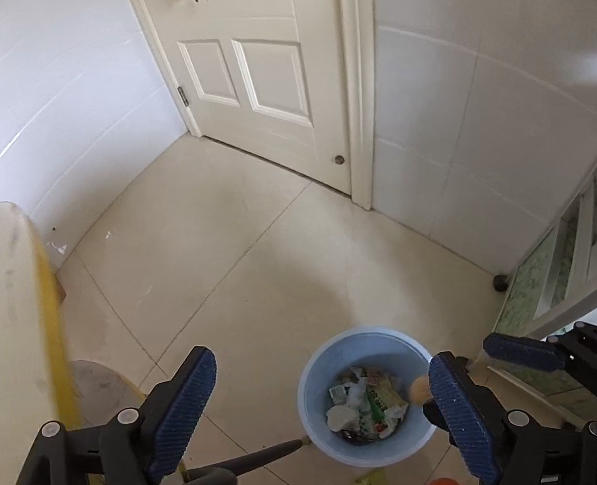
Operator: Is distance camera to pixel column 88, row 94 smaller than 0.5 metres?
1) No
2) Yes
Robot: 1)
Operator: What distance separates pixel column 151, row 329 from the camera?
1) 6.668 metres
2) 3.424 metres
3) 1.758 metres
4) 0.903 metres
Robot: 4)
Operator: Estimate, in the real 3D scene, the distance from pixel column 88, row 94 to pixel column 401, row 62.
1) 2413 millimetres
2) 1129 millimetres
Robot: 2)
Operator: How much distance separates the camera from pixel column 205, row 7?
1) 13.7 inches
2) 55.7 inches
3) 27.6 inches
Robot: 3)
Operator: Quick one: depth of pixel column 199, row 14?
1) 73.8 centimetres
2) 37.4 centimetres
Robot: 1)
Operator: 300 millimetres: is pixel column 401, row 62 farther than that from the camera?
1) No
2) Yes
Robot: 2)
